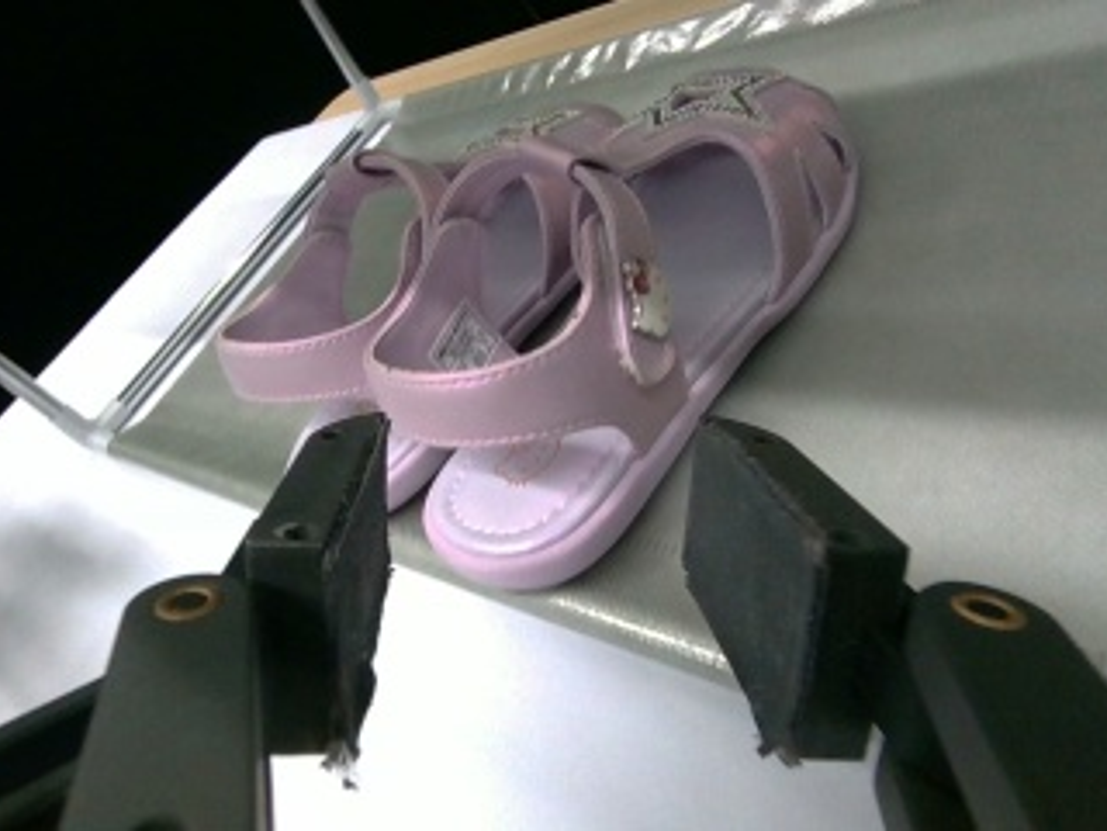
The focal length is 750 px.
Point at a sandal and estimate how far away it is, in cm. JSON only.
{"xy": [714, 188], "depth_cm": 23.6}
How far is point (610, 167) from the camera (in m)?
0.170
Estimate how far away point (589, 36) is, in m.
0.347
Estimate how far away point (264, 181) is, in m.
0.496
